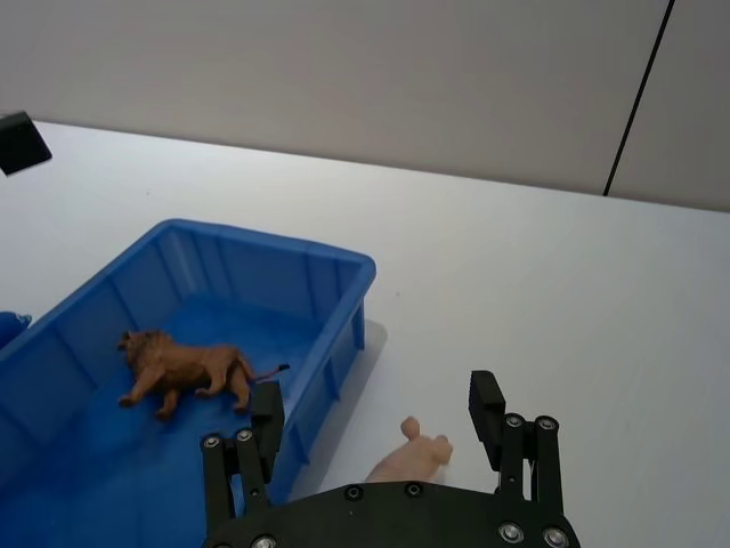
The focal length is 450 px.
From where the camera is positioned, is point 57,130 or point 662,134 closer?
point 662,134

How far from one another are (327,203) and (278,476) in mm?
317

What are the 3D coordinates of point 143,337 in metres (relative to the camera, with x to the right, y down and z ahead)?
(-0.151, 0.043, 0.307)

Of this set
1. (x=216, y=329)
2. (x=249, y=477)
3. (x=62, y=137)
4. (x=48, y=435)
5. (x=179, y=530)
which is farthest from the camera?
(x=62, y=137)

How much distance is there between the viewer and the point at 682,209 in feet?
1.505

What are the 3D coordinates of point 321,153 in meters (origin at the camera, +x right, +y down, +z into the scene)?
(-0.056, -0.159, 0.590)

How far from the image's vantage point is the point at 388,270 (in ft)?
1.358

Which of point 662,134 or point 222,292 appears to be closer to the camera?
point 222,292

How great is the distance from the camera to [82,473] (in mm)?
271

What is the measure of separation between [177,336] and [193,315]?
0.075 feet

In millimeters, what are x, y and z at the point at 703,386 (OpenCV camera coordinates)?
(233, 77, 305)

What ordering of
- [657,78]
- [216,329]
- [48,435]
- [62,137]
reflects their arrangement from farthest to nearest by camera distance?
1. [62,137]
2. [657,78]
3. [216,329]
4. [48,435]

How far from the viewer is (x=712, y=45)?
382mm

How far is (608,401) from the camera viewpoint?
0.300 metres

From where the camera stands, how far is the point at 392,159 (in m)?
0.560

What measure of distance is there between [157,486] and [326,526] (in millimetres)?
208

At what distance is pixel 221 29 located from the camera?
524 millimetres

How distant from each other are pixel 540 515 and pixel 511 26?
0.445 meters

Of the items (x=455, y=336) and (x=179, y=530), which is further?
(x=455, y=336)

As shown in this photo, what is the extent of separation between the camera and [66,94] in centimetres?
66.1

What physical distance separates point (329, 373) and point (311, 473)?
60 mm

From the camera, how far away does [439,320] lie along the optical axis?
1.194 ft

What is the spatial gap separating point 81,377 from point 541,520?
11.95 inches
